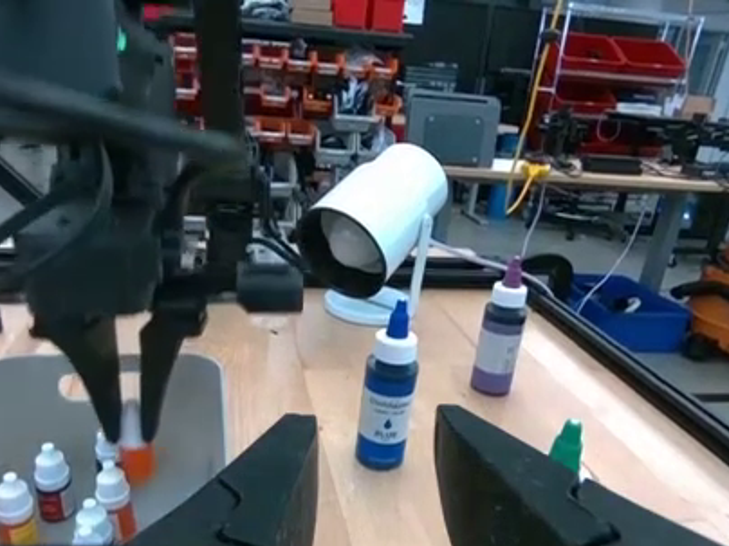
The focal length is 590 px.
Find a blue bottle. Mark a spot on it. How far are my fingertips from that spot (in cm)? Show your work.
Where the fingertips would meet: pixel (377, 426), depth ≈ 10.9 cm
Blue bottle: pixel (392, 363), depth ≈ 35.4 cm
Ahead = object depth − fingertip depth = 35.4 − 10.9 = 24.5 cm
Right of the fingertips ≈ 3.3 cm
Down from the fingertips ≈ 0.4 cm
Straight-line distance = √(ahead² + right² + down²) = √(24.5² + 3.3² + 0.4²) = 24.7 cm
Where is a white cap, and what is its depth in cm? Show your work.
Location: (15, 498)
Opposite edges: (14, 473), (14, 523)
Size in the image = 523 − 473 = 50 px
Physical size ≈ 2.5 cm
Distance from the camera = focal length × physical size ÷ size in the image = 590 × 2.5 ÷ 50 = 29.5 cm
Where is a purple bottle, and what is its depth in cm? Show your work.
Location: (504, 321)
Opposite edges: (487, 394), (517, 259)
Size in the image = √((517 − 487)² + (394 − 259)²) = 138 px
Physical size ≈ 11.2 cm
Distance from the camera = focal length × physical size ÷ size in the image = 590 × 11.2 ÷ 138 = 47.9 cm
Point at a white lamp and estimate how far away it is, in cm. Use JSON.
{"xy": [367, 222], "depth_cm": 51.7}
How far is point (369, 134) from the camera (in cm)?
202.9
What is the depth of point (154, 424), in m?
0.299
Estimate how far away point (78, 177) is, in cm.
21.5
